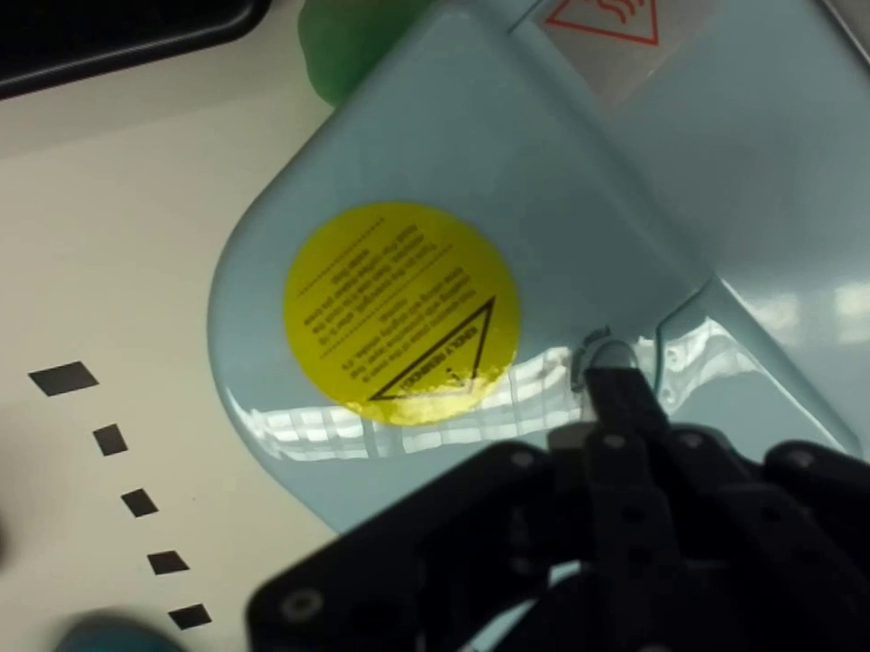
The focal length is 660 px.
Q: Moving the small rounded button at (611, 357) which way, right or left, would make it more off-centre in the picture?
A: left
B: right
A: B: right
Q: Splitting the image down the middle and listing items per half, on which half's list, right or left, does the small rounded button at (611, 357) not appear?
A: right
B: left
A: B: left
